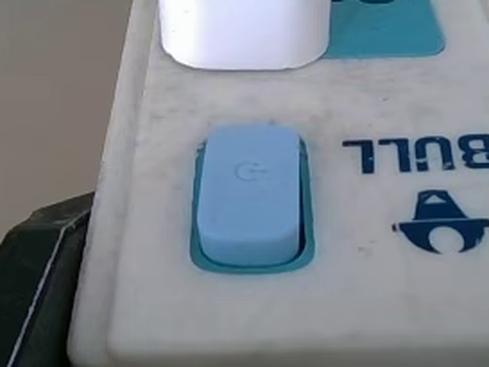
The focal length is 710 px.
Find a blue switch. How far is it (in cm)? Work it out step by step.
Position in the image: (249, 196)
Endpoints: (194, 196), (307, 196)
Size in pixels = 307 - 194 = 113 px
Real size: about 1.2 cm
Depth = focal length * real size / size in pixels = 710 * 1.2 / 113 = 7.5 cm
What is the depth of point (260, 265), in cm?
7.1
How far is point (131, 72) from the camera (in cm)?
9.4
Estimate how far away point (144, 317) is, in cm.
6.7
